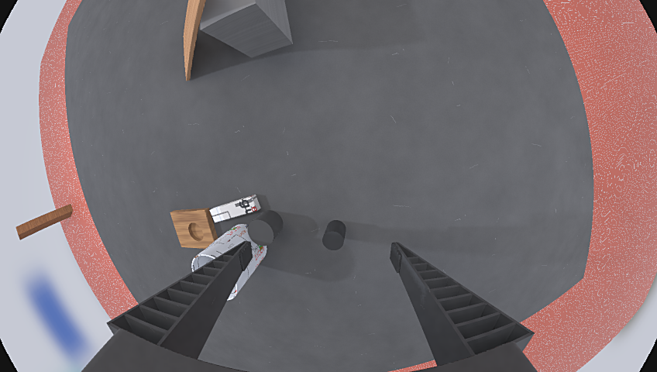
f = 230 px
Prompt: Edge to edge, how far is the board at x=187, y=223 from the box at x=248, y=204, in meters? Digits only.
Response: 0.007

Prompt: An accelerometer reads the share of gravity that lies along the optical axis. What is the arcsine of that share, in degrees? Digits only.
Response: 74

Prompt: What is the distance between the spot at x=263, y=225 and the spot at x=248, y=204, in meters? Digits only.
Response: 0.030

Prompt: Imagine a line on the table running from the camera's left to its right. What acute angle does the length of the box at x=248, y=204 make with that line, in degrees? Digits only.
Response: 19

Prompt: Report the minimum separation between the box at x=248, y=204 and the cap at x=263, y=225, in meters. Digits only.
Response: 0.004

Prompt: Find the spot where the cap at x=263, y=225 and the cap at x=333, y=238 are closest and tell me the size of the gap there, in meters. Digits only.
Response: 0.042

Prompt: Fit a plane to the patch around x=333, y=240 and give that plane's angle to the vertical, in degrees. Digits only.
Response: 90

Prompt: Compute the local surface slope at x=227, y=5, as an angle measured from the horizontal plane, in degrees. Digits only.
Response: 0

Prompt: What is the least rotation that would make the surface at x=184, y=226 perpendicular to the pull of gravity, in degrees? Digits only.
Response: 2

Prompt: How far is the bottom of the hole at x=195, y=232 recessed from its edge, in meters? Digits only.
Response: 0.005

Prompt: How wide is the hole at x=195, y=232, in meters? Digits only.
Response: 0.023

